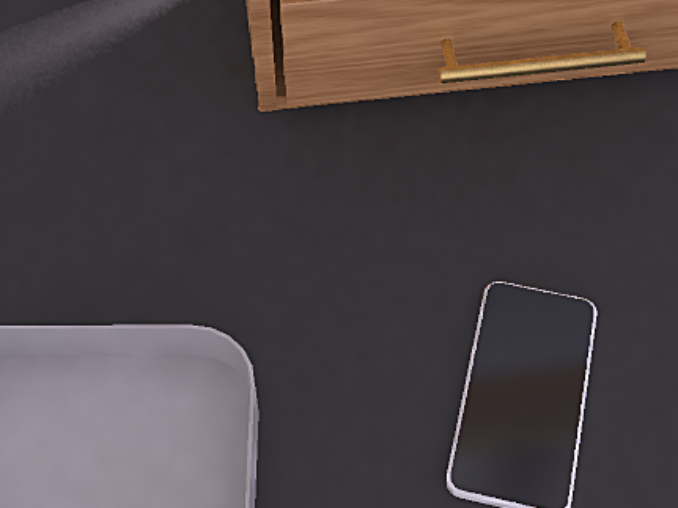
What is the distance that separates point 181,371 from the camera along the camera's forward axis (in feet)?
2.23

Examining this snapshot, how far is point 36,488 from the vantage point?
2.084 ft

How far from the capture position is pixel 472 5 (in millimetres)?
728

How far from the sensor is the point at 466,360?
27.02 inches

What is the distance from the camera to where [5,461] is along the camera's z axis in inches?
25.38

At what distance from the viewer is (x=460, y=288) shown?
0.72 meters

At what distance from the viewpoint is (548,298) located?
70.3cm

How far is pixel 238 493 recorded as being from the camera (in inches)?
24.95

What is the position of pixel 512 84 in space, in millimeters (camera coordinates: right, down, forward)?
(130, -127, 816)

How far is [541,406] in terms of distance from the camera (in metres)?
0.66

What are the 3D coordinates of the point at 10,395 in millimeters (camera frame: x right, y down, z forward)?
(-204, 88, 669)
